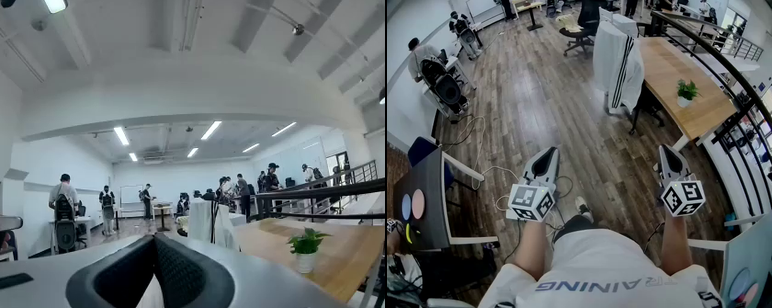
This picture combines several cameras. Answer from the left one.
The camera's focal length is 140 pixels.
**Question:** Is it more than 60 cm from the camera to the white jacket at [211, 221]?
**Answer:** yes

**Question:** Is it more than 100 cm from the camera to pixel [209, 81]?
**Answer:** yes

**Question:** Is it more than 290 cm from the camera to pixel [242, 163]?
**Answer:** yes

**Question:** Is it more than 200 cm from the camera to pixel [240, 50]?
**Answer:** yes

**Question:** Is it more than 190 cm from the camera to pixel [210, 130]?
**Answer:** yes

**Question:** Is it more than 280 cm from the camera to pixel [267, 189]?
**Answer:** yes

